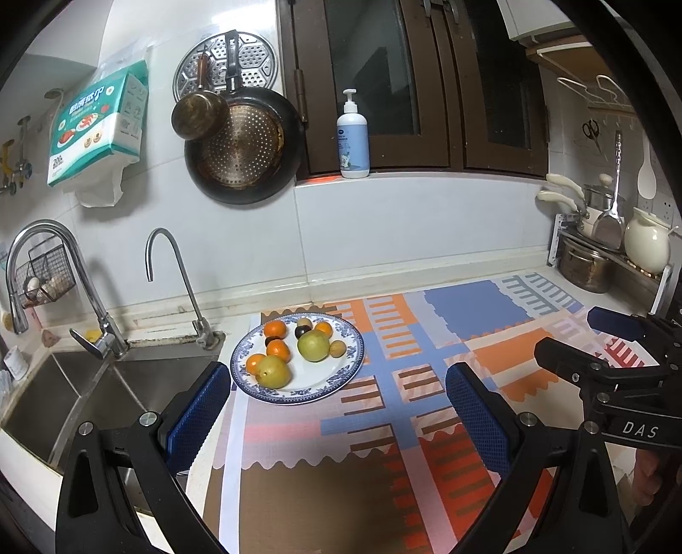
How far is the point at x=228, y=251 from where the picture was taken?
approximately 50.6 centimetres
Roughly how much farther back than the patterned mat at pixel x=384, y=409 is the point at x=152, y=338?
approximately 18.7 centimetres
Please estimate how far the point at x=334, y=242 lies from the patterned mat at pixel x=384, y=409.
approximately 34.1 centimetres
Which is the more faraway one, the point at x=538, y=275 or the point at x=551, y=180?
the point at x=538, y=275
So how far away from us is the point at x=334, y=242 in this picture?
approximately 53.2 centimetres
